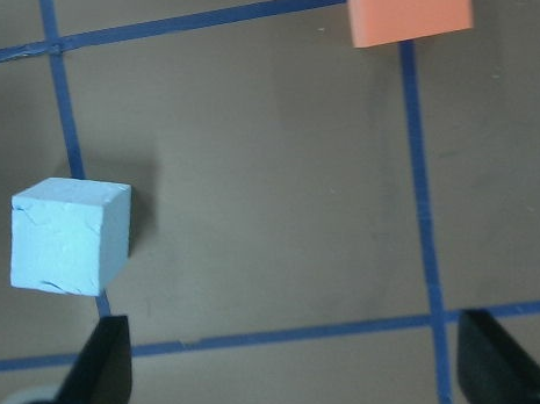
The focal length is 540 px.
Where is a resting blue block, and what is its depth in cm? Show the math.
Position in the image: (69, 222)
Edge pixels: (11, 233), (127, 239)
Span in the image = sqrt((127 - 11)^2 + (239 - 233)^2) = 116 px
Physical span: about 7.7 cm
Depth = focal length * physical span / span in the image = 540 * 7.7 / 116 = 35.8 cm
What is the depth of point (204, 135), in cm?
38.3
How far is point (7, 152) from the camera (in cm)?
39.8
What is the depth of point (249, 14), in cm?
36.7
